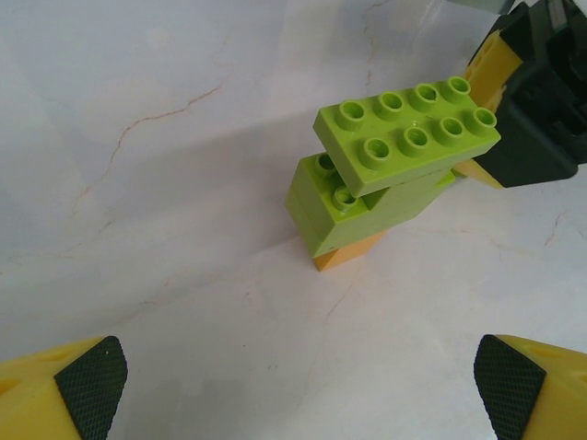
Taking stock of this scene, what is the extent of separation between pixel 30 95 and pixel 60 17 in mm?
74

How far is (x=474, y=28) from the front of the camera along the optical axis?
1.158 ft

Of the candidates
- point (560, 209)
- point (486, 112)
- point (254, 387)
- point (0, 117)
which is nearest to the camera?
point (486, 112)

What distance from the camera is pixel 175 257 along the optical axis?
0.194m

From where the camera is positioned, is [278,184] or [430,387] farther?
[278,184]

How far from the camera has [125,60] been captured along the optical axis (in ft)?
0.814

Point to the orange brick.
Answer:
(347, 250)

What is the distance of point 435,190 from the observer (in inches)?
5.96

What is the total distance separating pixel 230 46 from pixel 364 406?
258 millimetres

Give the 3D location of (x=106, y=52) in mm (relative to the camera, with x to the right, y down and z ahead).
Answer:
(-129, -115, 247)

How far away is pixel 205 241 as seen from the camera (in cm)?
20.1

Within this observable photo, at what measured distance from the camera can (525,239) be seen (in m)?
0.247

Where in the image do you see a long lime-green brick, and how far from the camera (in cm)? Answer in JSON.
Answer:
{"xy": [408, 123], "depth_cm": 12.6}

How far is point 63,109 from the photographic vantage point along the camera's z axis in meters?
0.221

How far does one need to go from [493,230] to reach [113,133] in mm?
255

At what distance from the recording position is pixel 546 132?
18.4 centimetres

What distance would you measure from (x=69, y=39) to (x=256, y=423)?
270 mm

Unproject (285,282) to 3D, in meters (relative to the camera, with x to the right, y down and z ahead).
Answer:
(-0.005, 0.034, 0.200)

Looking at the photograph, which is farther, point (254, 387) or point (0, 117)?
point (0, 117)
